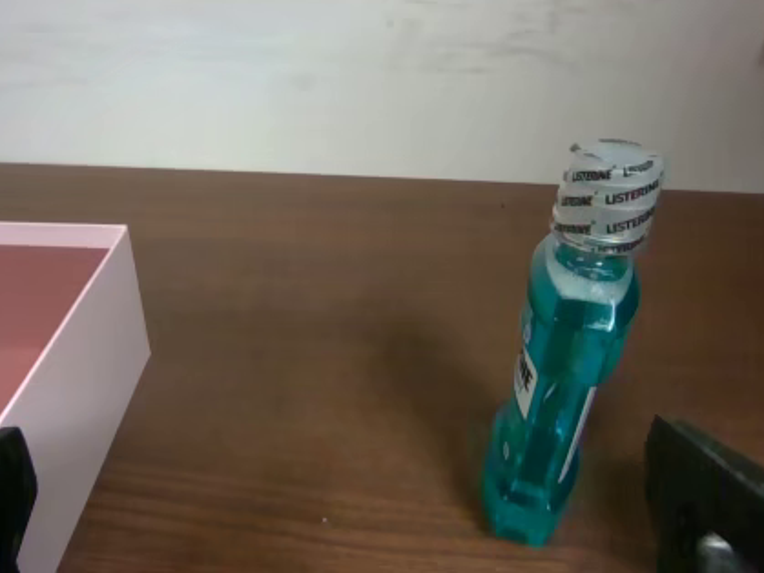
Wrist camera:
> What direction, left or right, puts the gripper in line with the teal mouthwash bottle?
right
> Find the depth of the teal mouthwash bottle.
0.210 m
